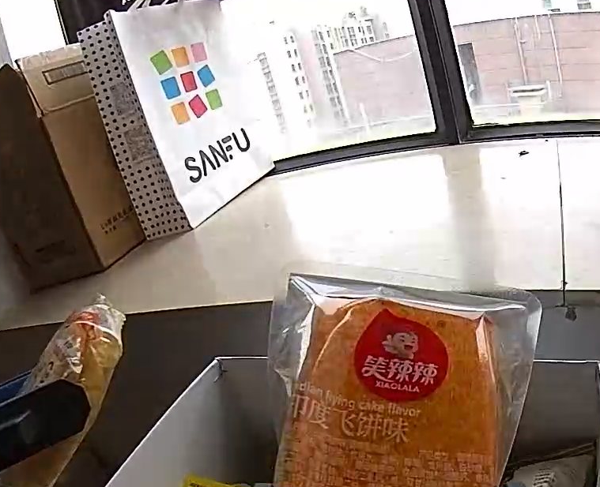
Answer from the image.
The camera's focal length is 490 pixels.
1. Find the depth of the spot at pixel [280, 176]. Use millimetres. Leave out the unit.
966
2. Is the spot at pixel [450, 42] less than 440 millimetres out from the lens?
no
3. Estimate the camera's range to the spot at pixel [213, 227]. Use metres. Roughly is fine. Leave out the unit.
0.75
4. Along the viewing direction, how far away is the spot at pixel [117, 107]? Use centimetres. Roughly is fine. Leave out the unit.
75
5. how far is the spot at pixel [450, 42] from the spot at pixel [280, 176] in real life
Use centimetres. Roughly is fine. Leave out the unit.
41
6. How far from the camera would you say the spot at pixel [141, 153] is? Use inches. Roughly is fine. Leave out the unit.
30
